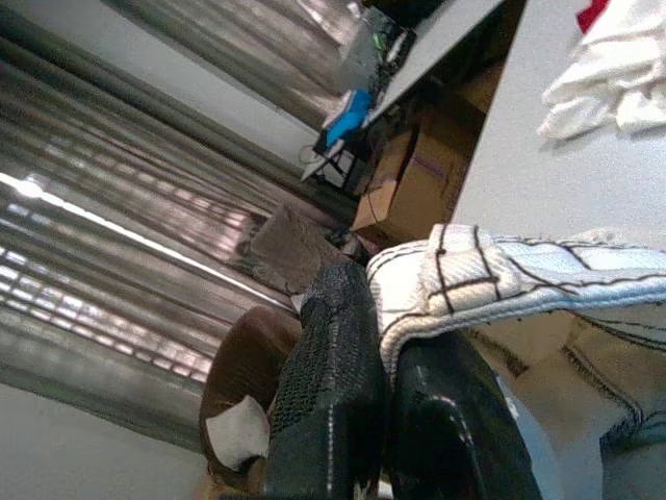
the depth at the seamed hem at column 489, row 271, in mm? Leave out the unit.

65

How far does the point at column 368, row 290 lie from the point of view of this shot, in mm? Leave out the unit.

74

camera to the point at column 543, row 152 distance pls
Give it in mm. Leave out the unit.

549

